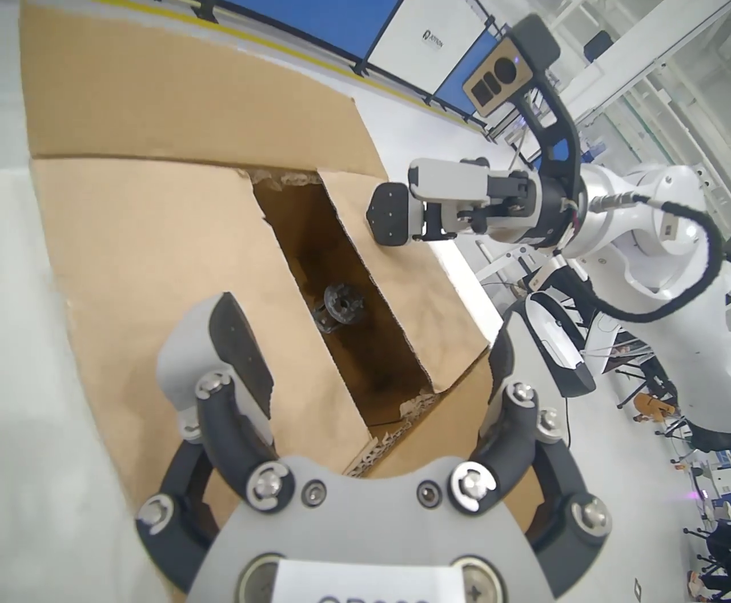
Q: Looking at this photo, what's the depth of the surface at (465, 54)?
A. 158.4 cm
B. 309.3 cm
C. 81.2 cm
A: B
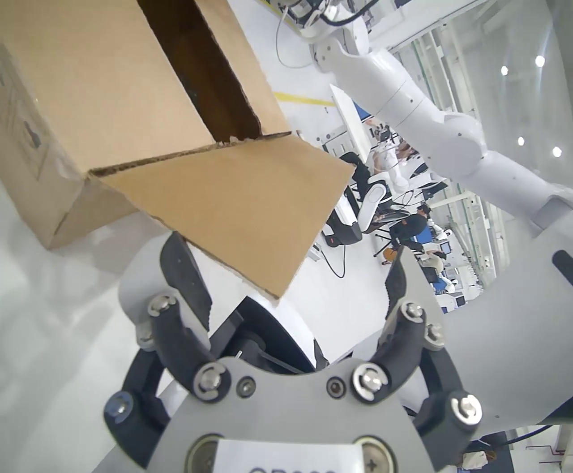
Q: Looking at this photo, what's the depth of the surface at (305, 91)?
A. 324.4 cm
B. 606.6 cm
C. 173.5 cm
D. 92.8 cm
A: A
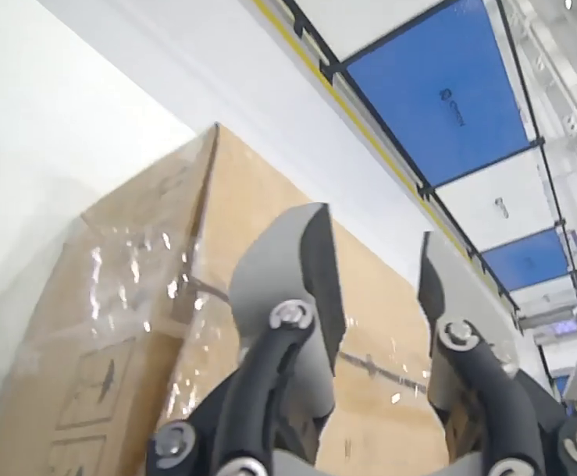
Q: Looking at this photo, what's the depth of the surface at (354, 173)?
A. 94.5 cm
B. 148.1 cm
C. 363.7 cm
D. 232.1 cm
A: D
